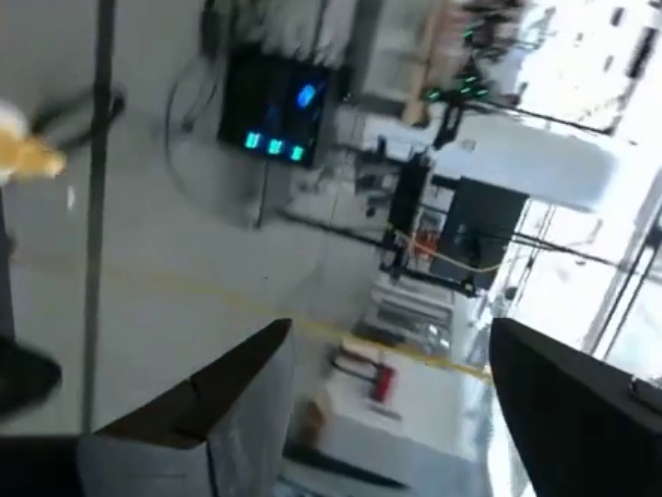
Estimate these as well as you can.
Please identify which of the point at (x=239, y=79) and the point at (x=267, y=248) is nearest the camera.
The point at (x=239, y=79)

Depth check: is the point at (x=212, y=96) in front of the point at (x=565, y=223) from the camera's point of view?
Yes

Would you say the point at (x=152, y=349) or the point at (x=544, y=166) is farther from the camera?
The point at (x=544, y=166)

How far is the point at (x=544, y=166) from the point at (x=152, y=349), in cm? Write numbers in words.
Two hundred fifty-eight centimetres

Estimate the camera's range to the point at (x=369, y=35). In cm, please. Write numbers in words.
Two hundred eighty-three centimetres

